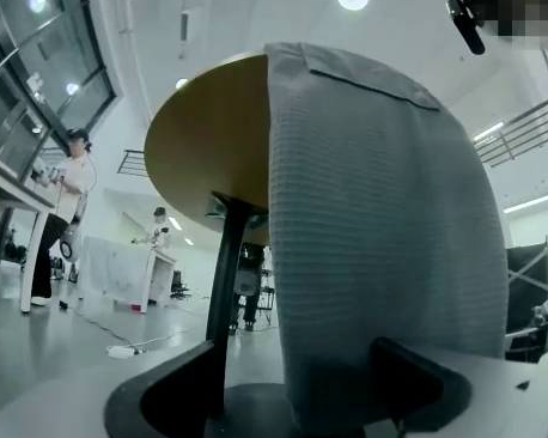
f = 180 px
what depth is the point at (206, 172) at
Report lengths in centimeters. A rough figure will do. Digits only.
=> 44
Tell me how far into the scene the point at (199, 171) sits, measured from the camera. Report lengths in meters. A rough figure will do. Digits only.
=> 0.44
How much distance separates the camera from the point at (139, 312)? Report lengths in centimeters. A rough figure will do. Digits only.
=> 167
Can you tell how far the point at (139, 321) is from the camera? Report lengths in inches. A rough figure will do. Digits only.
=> 53
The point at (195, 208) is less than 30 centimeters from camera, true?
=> nope
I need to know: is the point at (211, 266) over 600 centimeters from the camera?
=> yep
